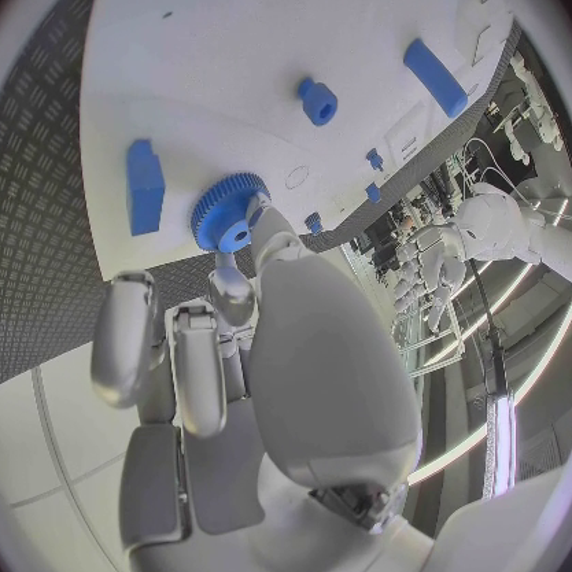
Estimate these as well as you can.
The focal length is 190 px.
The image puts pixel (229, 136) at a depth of 3.1 inches.
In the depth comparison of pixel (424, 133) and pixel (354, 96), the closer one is pixel (354, 96).
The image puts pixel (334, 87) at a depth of 3.2 inches.
